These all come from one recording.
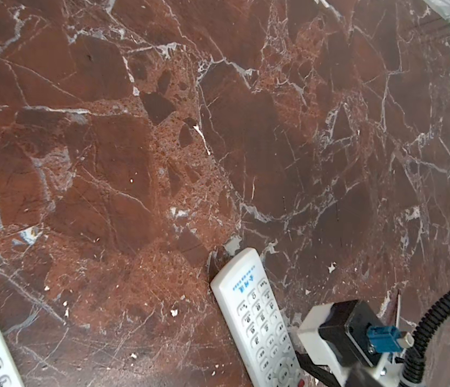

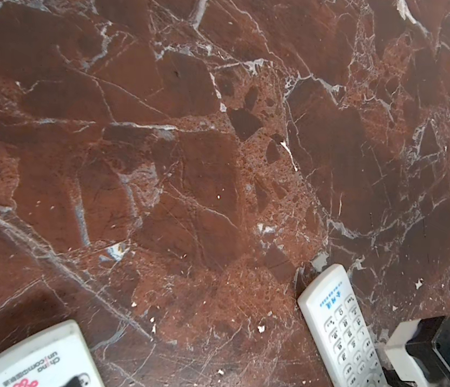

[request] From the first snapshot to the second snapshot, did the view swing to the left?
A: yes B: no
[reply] A
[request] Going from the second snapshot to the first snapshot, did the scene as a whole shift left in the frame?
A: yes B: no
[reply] A
